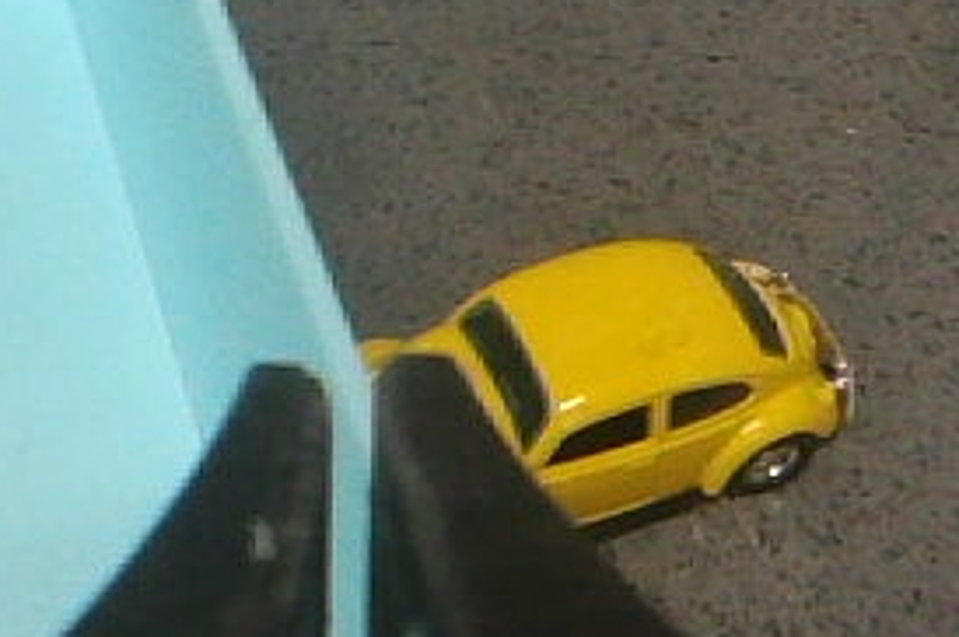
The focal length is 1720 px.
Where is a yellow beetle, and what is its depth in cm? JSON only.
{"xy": [649, 372], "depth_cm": 31.2}
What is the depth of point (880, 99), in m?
0.42
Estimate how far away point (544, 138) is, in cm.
40.4
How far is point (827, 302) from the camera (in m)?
0.37
